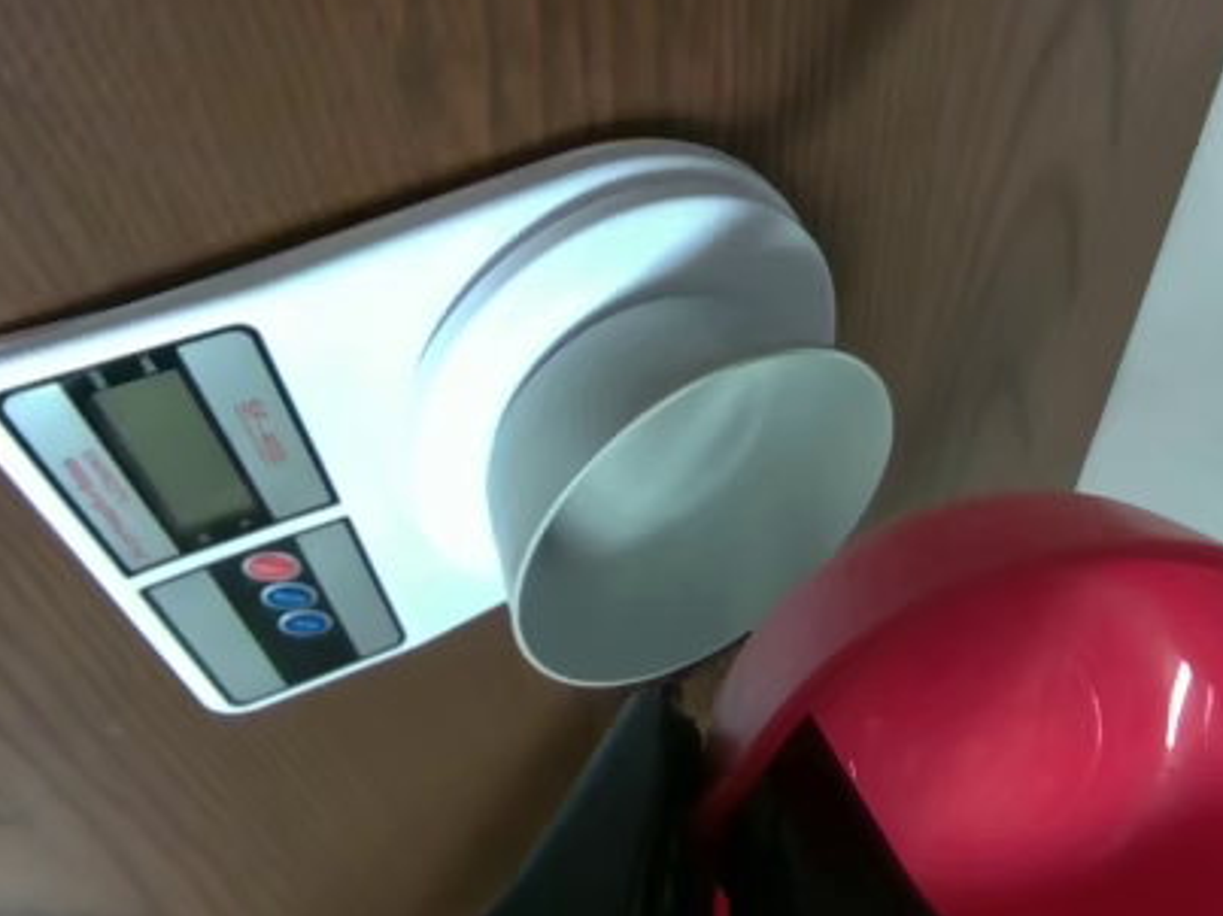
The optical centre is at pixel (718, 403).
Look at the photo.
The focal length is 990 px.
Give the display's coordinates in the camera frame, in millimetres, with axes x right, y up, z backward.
-132, -2, -226
